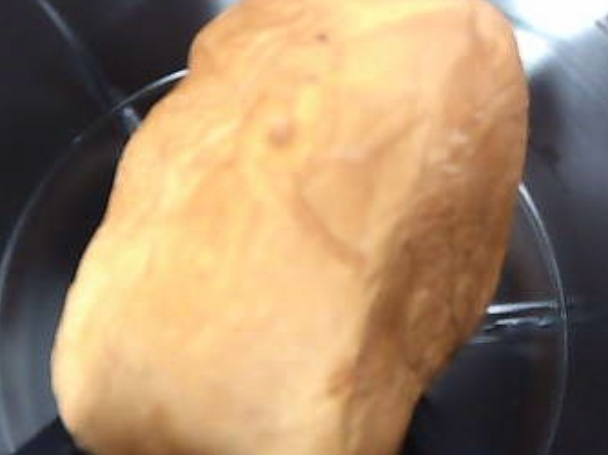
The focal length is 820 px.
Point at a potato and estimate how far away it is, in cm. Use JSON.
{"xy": [294, 256], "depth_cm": 8.4}
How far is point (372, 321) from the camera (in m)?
0.09
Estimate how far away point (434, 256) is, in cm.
9.3
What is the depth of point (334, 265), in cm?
8.3
